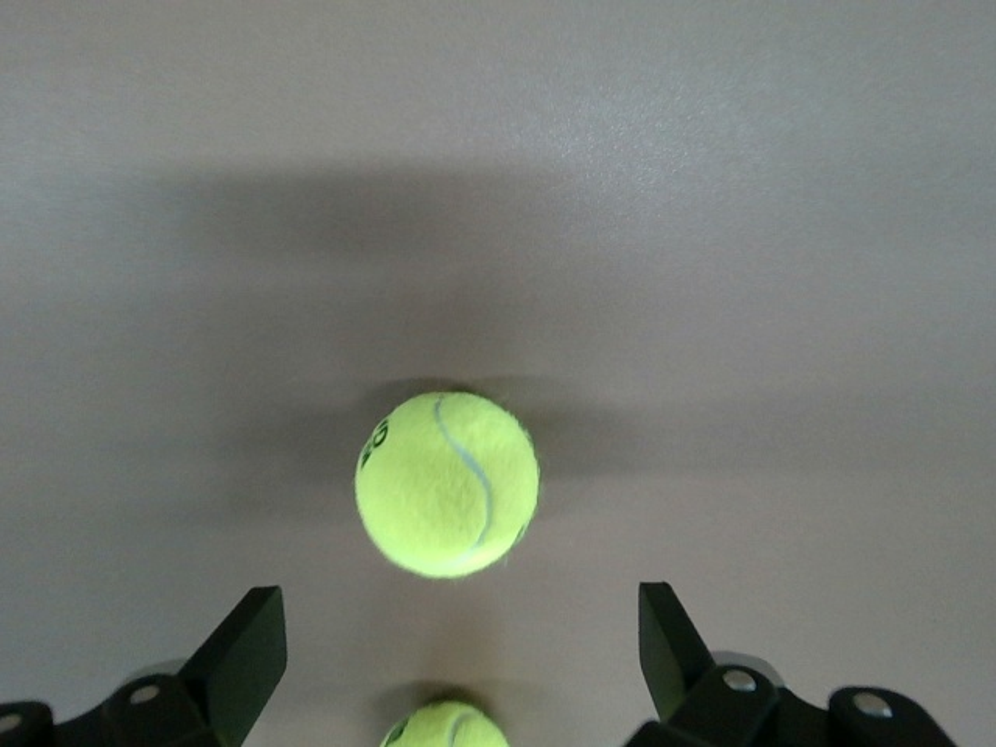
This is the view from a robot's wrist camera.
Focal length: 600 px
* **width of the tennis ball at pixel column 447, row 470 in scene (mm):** 64
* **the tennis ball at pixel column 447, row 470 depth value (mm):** 200
